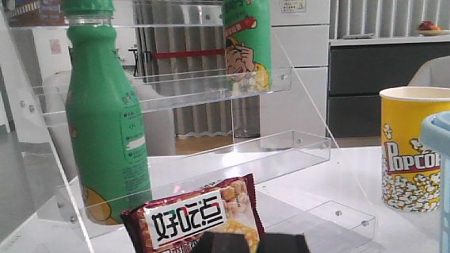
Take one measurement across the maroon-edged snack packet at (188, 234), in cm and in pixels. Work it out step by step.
True span ≈ 13.1 cm
Edges: (135, 250), (258, 214)
Span in pixels = √((258 - 135)² + (250 - 214)²) = 128 px
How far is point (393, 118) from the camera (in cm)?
56.0
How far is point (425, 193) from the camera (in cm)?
57.7
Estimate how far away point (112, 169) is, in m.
0.36
